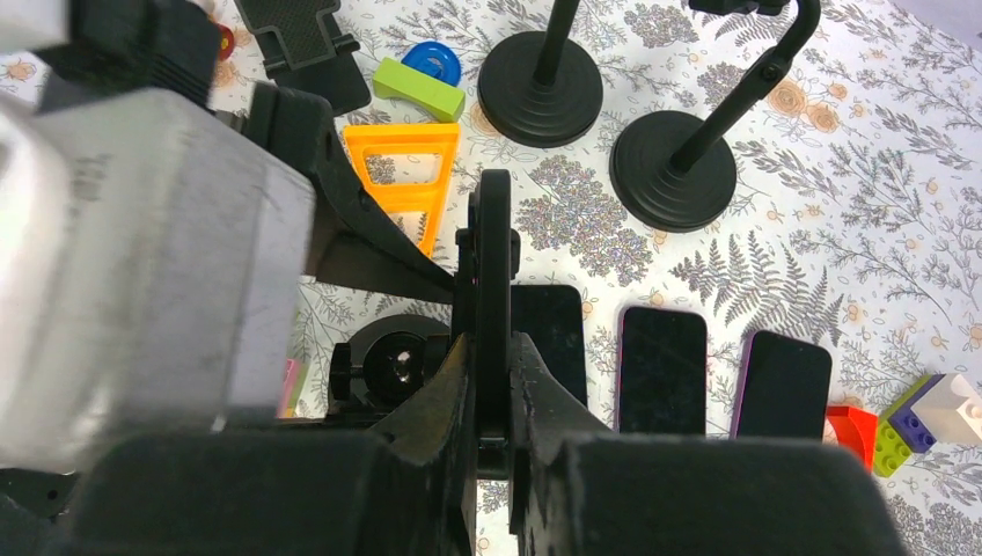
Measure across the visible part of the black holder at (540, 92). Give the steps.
Actual size ~ 11.0 cm
Edges: (479, 96), (594, 62)
Size in the image = sqrt((594 - 479)**2 + (96 - 62)**2) = 120 px
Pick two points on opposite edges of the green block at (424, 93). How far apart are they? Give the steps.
Actual size ~ 7.9 cm
Edges: (374, 74), (463, 108)
Size in the image = sqrt((463 - 374)**2 + (108 - 74)**2) = 95 px
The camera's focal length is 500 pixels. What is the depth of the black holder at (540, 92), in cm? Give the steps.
Depth = focal length * actual size / size in the image = 500 * 11.0 / 120 = 45.8 cm
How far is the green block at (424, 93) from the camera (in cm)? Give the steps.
Depth = focal length * actual size / size in the image = 500 * 7.9 / 95 = 41.6 cm
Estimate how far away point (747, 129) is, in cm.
46.8
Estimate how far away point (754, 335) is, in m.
0.406
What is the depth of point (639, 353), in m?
0.394
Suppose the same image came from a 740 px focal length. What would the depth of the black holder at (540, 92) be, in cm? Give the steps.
Depth = focal length * actual size / size in the image = 740 * 11.0 / 120 = 67.8 cm
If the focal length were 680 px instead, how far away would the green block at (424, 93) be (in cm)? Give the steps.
Depth = focal length * actual size / size in the image = 680 * 7.9 / 95 = 56.5 cm
